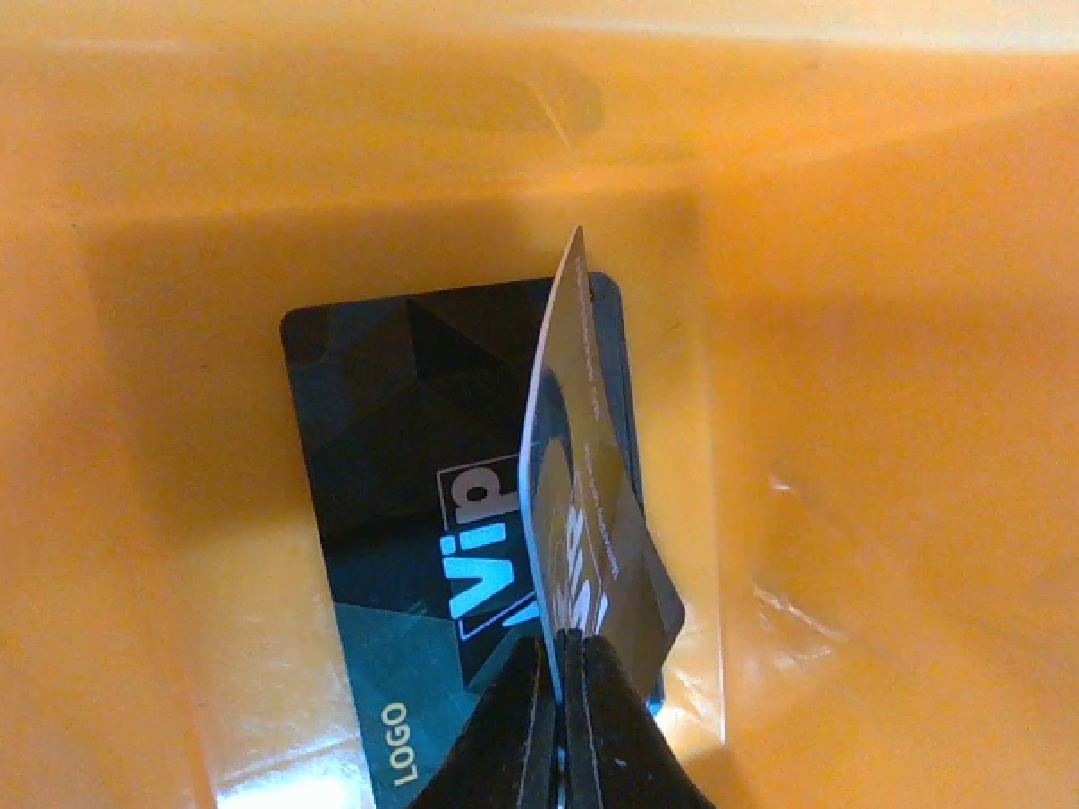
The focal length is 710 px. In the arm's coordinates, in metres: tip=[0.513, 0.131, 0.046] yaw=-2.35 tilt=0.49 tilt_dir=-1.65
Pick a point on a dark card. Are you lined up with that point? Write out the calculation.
Dark card: at (408, 519)
Spot straight below the gripper: (494, 593)
Gap right in the image: about -0.014 m
Gap up in the image: about 0.014 m
Image right, in the arm's axes = (cos(yaw), sin(yaw)) = (cos(-2.35), sin(-2.35)) = (-0.703, -0.711)
Image up, in the arm's axes = (-sin(yaw), cos(yaw)) = (0.711, -0.703)
Move = gap right * image right + gap up * image up = -0.014 * (-0.703, -0.711) + 0.014 * (0.711, -0.703) = (0.020, 0.000) m
Goal = tip + move = (0.513, 0.131) + (0.020, 0.000) = (0.533, 0.131) m
Length of the move = sqrt(0.020^2 + 0.000^2) = 0.02000 m
Lined up (within 0.02 m)? 0.02000 >= 0.02, so no
